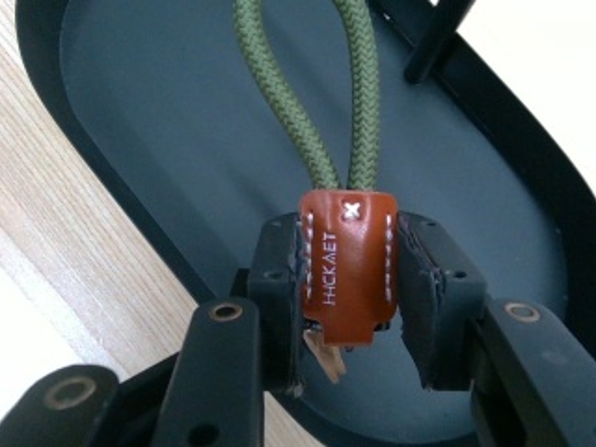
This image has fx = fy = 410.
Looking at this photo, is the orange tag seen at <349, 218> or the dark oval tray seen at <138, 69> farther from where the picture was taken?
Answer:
The dark oval tray.
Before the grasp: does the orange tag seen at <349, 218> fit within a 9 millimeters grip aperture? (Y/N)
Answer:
N.
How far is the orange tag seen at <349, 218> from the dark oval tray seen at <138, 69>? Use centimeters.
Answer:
About 16.2 centimeters.
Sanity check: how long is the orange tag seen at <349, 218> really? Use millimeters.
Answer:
About 32 millimeters.
